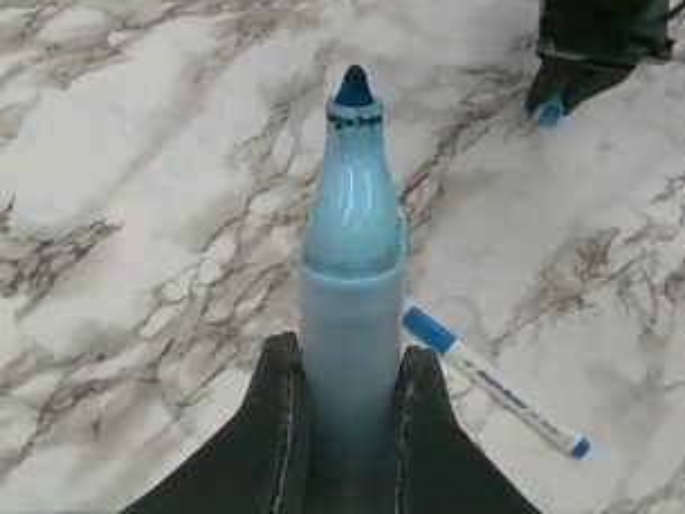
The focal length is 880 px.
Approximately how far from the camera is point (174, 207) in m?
0.500

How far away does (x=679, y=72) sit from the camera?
0.650 metres

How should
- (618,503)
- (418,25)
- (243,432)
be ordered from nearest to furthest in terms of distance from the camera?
(243,432) → (618,503) → (418,25)

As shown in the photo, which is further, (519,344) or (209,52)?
(209,52)

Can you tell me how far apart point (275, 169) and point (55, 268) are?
0.137 meters

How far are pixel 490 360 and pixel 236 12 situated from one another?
0.284 m

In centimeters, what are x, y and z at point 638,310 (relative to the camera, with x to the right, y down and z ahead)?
(18.2, 3.3, 53.0)

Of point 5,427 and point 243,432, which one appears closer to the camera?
point 243,432

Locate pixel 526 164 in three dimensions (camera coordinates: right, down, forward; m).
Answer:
(0.121, -0.060, 0.571)

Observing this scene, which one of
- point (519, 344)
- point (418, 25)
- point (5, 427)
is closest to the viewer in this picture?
point (5, 427)

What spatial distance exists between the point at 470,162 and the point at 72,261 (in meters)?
0.249

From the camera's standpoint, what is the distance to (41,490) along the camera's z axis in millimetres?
409

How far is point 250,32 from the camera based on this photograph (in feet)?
1.902

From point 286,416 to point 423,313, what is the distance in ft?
1.290

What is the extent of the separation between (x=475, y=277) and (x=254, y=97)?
17.7 cm

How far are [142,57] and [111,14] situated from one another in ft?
0.127

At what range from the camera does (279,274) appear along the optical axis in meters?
0.492

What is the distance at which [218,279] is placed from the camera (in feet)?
1.584

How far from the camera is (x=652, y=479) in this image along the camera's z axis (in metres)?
0.475

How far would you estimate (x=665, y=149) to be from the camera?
1.990ft

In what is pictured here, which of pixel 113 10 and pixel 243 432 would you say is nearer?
pixel 243 432

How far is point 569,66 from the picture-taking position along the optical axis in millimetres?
514

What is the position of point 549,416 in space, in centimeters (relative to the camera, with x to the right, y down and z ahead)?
(11.4, 8.8, 47.8)
